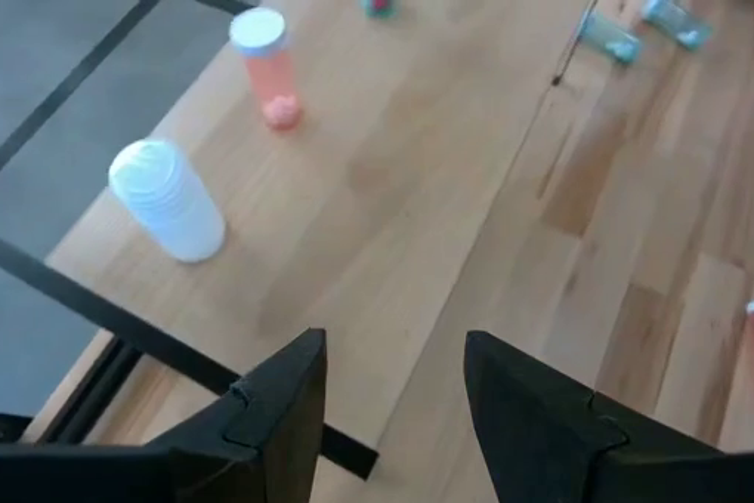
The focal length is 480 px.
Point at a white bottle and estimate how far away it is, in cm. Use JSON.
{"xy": [155, 184], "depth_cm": 19.8}
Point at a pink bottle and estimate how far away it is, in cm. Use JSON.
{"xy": [257, 27], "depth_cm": 22.5}
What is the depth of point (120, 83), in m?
1.63
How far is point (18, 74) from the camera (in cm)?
167.8
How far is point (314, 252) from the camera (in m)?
0.24
